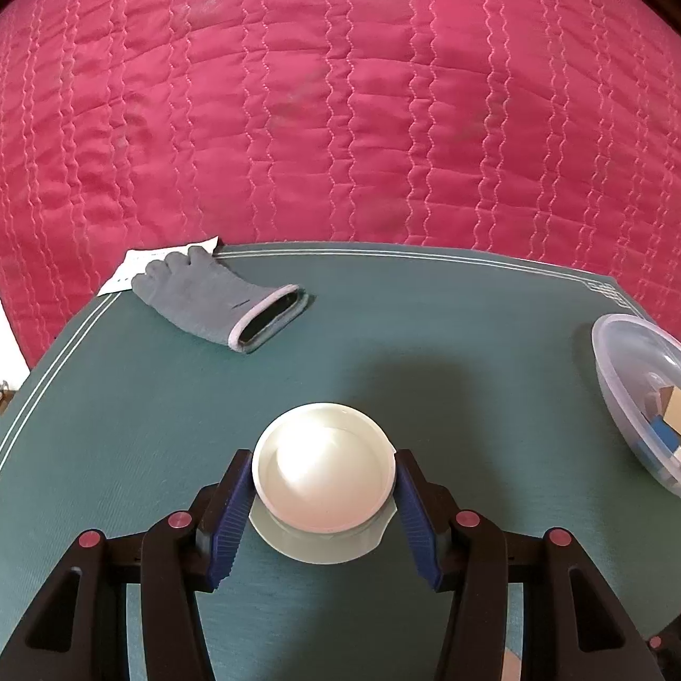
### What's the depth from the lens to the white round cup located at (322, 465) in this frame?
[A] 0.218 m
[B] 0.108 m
B

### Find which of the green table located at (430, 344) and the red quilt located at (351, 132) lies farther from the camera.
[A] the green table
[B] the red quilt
B

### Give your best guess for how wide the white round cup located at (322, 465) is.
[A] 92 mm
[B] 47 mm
B

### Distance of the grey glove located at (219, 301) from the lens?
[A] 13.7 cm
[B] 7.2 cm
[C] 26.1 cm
C

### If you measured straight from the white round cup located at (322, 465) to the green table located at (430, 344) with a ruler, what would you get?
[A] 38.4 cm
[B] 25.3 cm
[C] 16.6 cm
C

